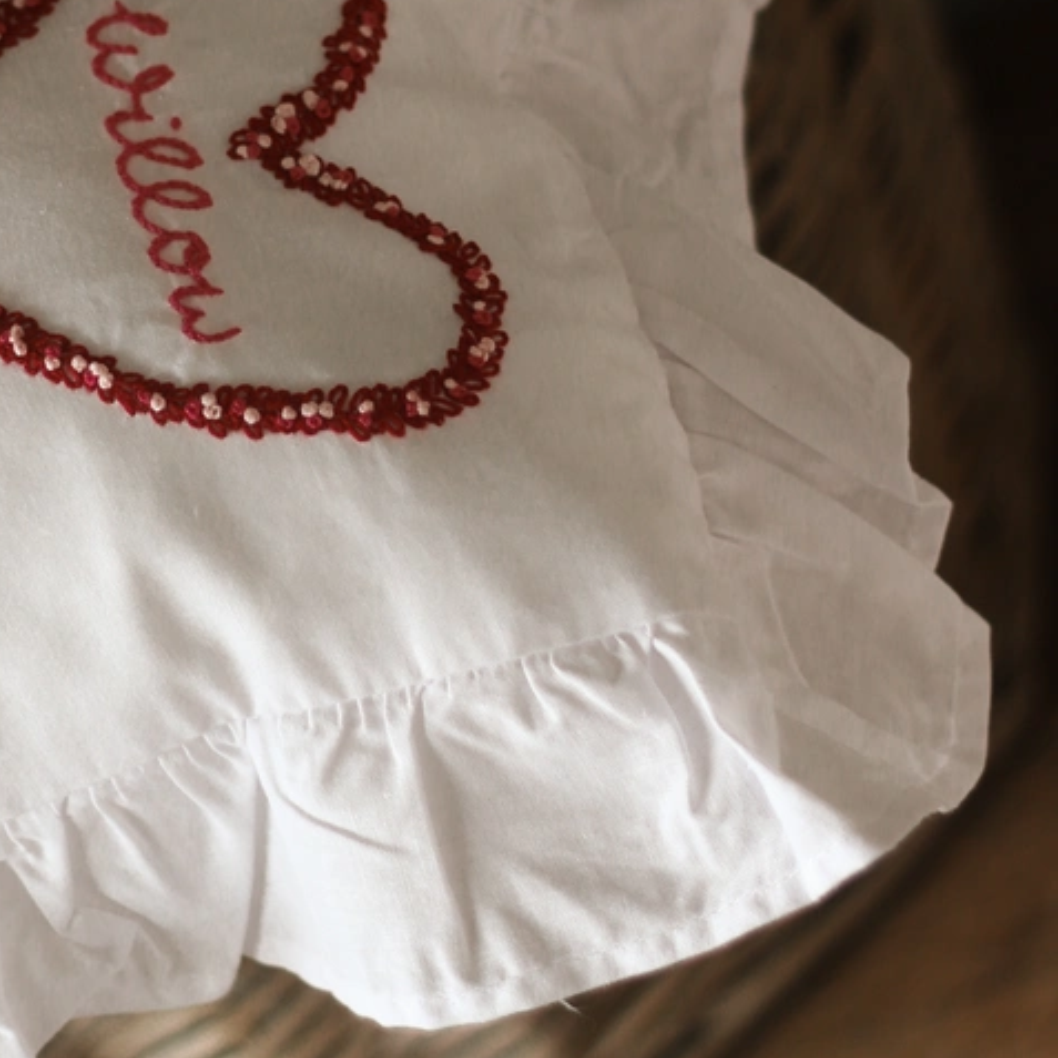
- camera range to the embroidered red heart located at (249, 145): 59.7 centimeters
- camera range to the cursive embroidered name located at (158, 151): 59.4 centimeters
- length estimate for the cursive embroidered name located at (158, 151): 7.3 centimeters
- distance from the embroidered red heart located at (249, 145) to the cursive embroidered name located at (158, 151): 1.9 centimeters
